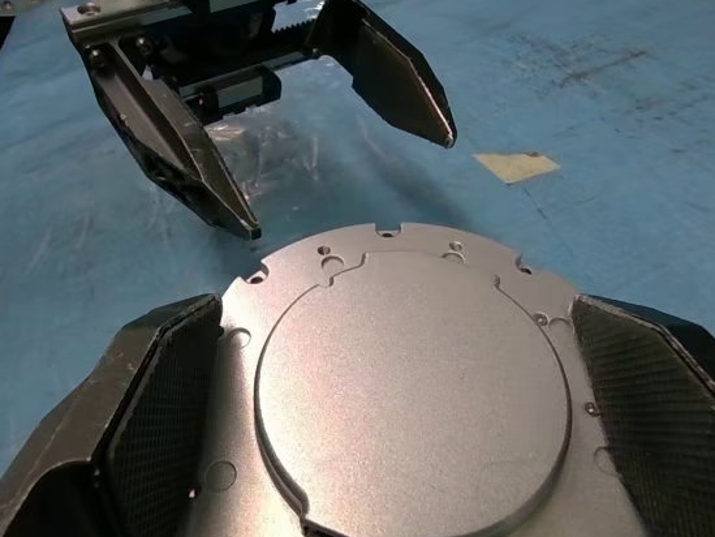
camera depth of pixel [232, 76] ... 7.2 inches
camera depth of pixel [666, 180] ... 8.0 inches
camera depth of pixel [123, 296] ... 7.7 inches
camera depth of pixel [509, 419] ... 3.2 inches
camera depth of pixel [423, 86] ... 6.4 inches
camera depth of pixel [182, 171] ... 5.1 inches
